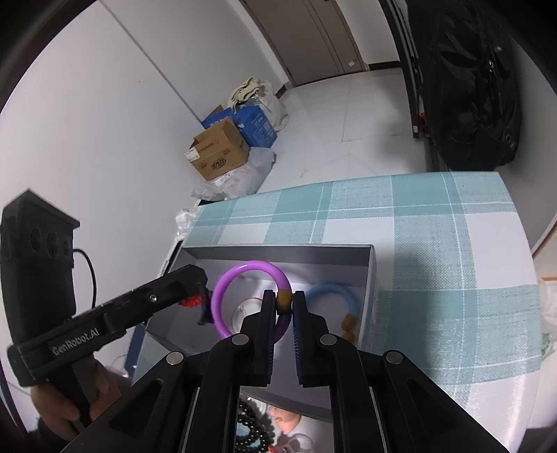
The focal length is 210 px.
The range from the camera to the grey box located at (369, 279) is 10.4 centimeters.
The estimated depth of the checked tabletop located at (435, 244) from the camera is 15.1 centimeters.
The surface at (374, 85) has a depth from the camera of 129.0 centimeters.
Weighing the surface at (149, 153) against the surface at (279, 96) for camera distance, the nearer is the surface at (149, 153).
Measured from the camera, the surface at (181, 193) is 103.8 centimeters away.
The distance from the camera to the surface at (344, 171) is 88.3 centimeters.
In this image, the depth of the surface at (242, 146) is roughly 101.3 centimeters.
